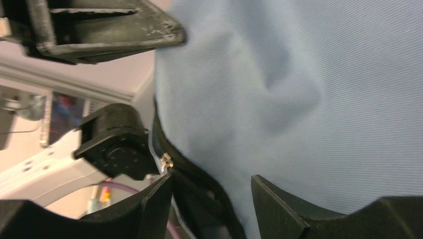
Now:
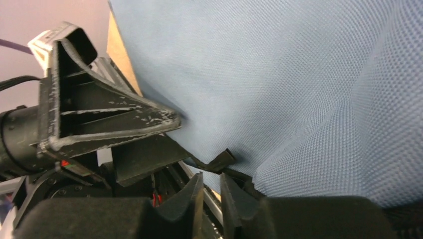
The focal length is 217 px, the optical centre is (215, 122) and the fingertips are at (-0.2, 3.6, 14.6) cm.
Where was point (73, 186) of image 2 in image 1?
[130, 150]
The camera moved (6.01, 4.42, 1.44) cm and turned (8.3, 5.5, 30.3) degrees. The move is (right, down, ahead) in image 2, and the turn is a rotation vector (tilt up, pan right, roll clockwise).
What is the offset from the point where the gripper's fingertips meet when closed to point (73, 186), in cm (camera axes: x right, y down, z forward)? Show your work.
Same point in image 1: (130, 150)
Lens distortion: small
Without the rotation = (130, 150) rotated by (-8.3, -5.5, -30.3) degrees = (138, 232)
Parallax in x = 138 − 73 = 65 px
Pixels from centre = 138 − 215 = -77 px
Depth = (focal length × move right − pixels from centre × move ahead) / parallax = (217 × 6.01 − (-77) × 1.44) / 65 = (1304.17 − (-110.88)) / 65 = 1415.05 / 65 = 21.8 cm
Right of the camera ≈ -14.5 cm
Down from the camera ≈ 6.6 cm
From the fingertips = (right, down, depth) − fingertips = (-14.5, 6.6, 21.8) − (-0.2, 3.6, 14.6) = (-14.3, 3.0, 7.2) cm
Between the fingers? no
